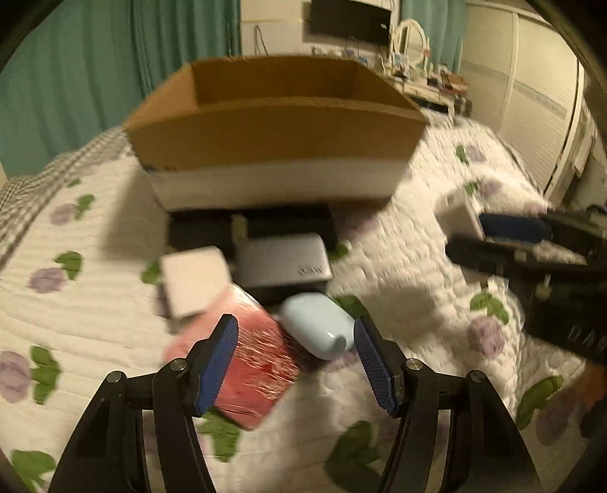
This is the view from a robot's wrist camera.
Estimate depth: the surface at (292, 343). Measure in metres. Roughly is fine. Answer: 0.14 metres
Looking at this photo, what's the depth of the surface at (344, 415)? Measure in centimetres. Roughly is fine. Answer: 12 centimetres
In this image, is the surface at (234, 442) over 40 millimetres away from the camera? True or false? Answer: true
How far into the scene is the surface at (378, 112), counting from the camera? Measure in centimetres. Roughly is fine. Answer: 13 centimetres
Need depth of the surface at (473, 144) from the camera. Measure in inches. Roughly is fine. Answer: 11 inches
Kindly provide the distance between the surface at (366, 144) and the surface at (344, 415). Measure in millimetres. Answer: 181 millimetres
